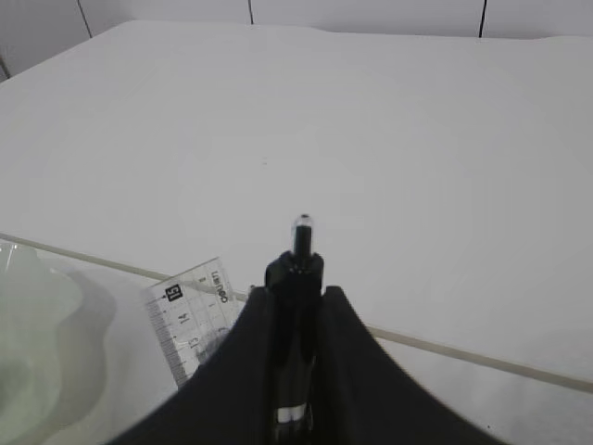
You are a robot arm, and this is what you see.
The spot at pixel column 63, row 197 sits 46 cm from the camera.
The spot at pixel column 23, row 349 sits 30 cm from the camera.
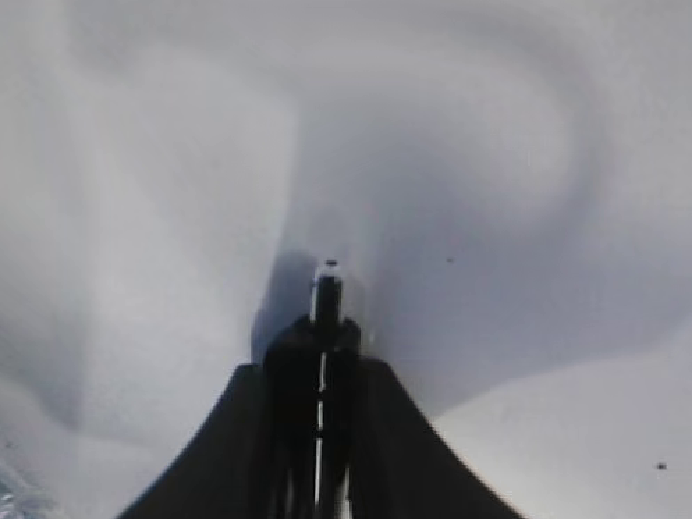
The pen at column 323, row 351 sits 11 cm from the camera.
The spot at pixel column 482, row 251 sits 11 cm from the camera.
